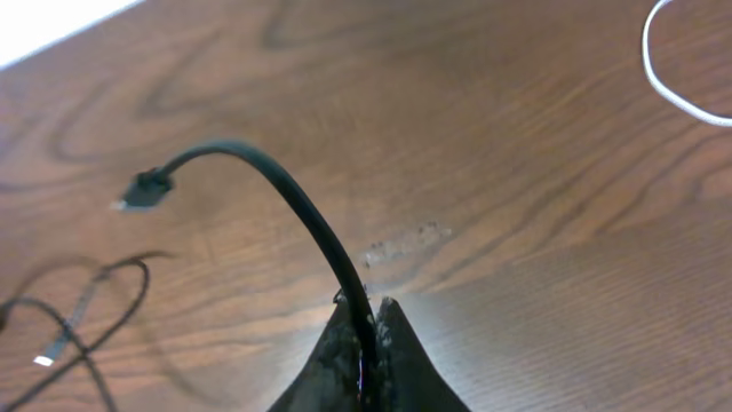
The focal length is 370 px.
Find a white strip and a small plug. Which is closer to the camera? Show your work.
White strip: at (679, 102), depth ≈ 28.6 cm
Small plug: at (151, 187), depth ≈ 34.7 cm
Compare the depths: 28.6 < 34.7
Answer: white strip
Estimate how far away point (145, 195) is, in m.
0.35
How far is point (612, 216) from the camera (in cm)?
29.0
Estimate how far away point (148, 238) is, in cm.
34.7
